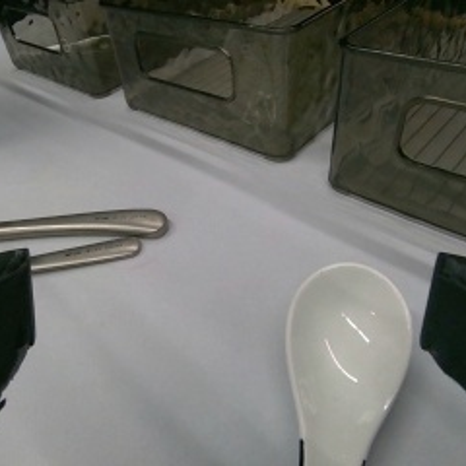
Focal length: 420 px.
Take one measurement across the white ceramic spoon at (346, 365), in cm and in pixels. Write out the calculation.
Actual size ≈ 3.8 cm
Endpoints: (290, 365), (406, 365)
Apparent size = 406 − 290 = 116 px
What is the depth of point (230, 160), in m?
0.260
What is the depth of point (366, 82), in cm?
18.1
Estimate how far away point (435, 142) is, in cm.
23.9
